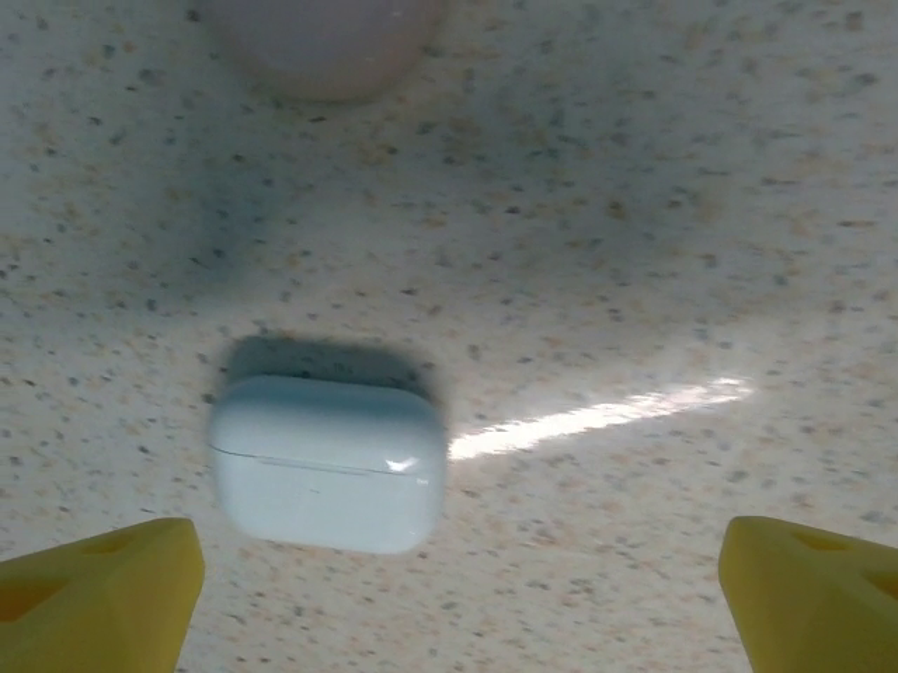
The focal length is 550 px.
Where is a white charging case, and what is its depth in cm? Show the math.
Position in the image: (327, 463)
Endpoints: (214, 452), (445, 477)
Apparent size = sqrt((445 - 214)^2 + (477 - 452)^2) = 232 px
True size: about 5.6 cm
Depth = focal length * true size / apparent size = 550 * 5.6 / 232 = 13.3 cm
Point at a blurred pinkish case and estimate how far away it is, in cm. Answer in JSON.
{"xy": [320, 42], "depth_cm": 10.3}
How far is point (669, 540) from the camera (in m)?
0.151
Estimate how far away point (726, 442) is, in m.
0.140
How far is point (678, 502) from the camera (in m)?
0.147
